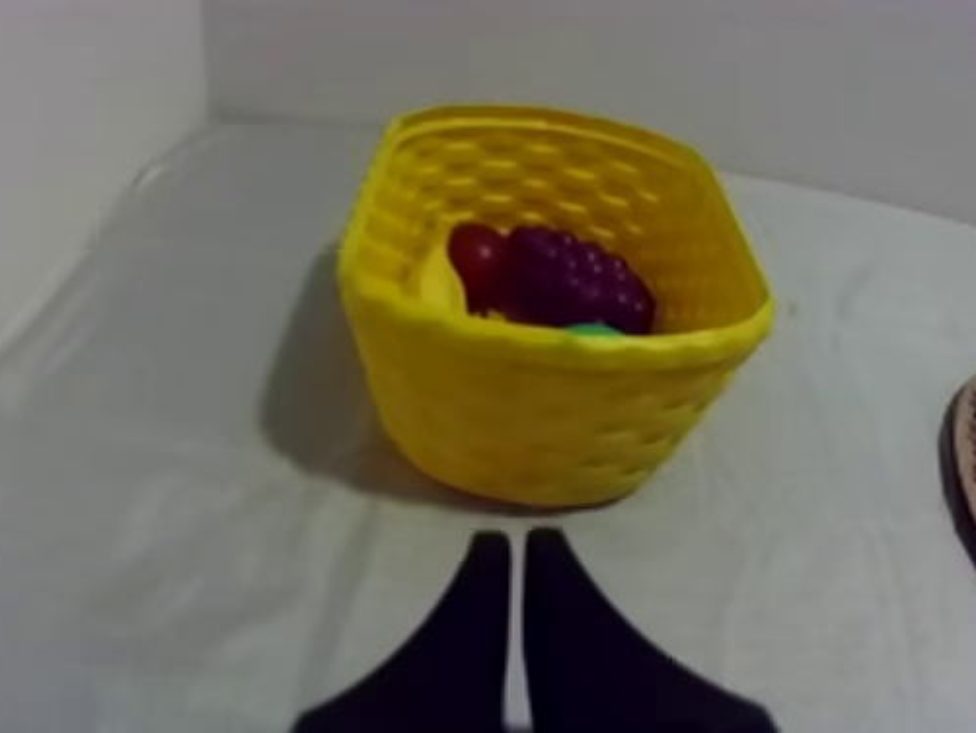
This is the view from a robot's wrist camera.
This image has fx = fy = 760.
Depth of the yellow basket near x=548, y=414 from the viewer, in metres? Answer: 0.307
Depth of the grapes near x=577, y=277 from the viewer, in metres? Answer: 0.429
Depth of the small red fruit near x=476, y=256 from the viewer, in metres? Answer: 0.452
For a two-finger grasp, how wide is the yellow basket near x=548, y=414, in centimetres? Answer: 17.6
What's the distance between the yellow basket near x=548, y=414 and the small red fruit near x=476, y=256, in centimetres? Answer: 17.2
